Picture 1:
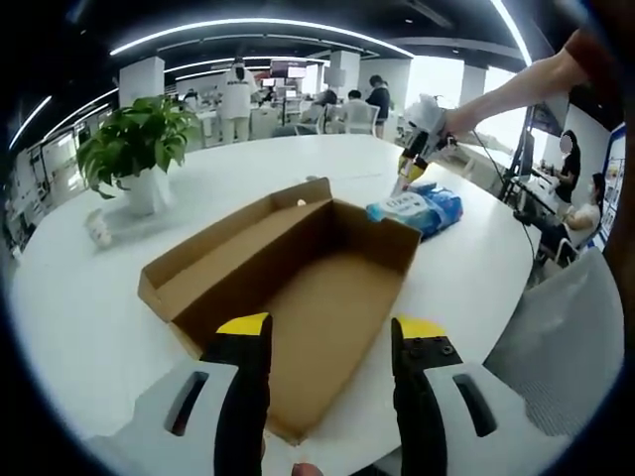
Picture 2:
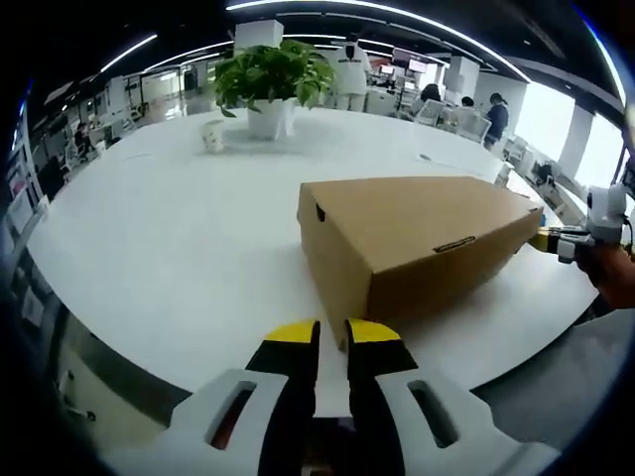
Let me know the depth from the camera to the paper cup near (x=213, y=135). 0.457 m
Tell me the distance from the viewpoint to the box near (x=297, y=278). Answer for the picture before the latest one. 0.310 m
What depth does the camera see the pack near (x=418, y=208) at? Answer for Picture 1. 0.380 m
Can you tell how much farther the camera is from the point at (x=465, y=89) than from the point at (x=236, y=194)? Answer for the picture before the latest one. 2.870 m
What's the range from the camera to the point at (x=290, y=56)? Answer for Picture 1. 4.986 m
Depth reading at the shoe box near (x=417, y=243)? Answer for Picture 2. 0.122 m
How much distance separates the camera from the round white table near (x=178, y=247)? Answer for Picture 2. 0.248 m
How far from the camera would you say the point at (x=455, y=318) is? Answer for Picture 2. 0.205 m
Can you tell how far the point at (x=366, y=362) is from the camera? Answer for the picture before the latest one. 0.213 m
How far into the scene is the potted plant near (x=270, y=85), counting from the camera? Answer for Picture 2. 0.426 m
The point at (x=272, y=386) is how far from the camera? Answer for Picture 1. 0.178 m
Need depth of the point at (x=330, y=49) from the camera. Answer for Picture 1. 4.741 m
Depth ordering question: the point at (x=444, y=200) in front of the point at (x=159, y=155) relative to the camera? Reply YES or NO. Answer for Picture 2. YES
